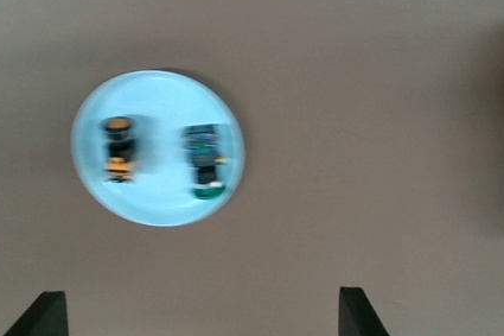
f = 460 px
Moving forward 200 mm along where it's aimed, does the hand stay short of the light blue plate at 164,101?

yes

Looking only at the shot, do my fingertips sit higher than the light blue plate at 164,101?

No.

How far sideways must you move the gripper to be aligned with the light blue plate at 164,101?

Best guess: 6.8 cm left.

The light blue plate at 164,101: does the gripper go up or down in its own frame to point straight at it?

Move the gripper up.

